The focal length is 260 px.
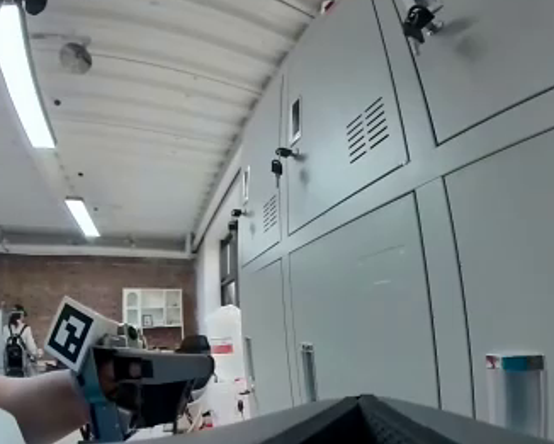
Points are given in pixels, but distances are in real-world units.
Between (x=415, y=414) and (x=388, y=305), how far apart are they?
6.58 inches

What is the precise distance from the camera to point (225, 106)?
7.045 feet

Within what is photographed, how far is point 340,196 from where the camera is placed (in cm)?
32.1

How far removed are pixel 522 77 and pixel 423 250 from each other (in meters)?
0.16

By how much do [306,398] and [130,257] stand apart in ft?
16.50

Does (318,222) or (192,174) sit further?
(192,174)

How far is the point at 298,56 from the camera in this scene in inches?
21.61

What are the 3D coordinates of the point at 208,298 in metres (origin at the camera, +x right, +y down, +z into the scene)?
(-1.112, 1.155, 4.029)

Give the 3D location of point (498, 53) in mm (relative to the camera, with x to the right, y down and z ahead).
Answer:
(165, -152, 147)

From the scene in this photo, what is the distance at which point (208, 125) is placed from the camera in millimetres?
2352

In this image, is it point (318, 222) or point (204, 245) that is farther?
point (204, 245)

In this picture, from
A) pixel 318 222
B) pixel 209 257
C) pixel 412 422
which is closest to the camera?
pixel 412 422

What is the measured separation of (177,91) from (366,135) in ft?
6.89

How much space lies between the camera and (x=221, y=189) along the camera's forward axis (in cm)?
304.3

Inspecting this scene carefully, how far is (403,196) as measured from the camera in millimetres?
225

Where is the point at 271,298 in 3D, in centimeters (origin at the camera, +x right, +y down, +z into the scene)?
(-1.5, 14.6, 49.0)

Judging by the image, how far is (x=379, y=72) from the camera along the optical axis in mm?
287

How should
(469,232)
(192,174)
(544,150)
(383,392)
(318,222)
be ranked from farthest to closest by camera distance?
1. (192,174)
2. (318,222)
3. (383,392)
4. (469,232)
5. (544,150)

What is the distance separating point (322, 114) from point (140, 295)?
15.832 feet

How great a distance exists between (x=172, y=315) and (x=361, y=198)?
4.82m

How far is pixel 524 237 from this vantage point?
0.12 metres

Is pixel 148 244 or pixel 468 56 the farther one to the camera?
pixel 148 244

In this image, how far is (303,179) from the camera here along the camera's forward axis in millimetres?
424
